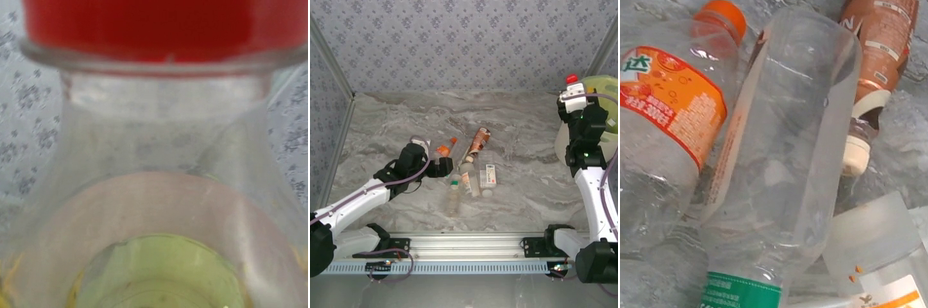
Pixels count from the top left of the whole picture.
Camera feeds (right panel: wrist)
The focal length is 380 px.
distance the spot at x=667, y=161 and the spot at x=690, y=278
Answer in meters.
~0.07 meters
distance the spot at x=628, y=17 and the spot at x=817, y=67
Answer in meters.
~0.12 meters
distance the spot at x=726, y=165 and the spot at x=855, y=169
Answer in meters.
~0.10 meters
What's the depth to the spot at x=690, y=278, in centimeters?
It's about 21 centimeters away.
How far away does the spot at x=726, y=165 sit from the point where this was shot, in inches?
Estimated at 7 inches.
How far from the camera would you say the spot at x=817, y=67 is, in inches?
Somewhere near 8 inches.
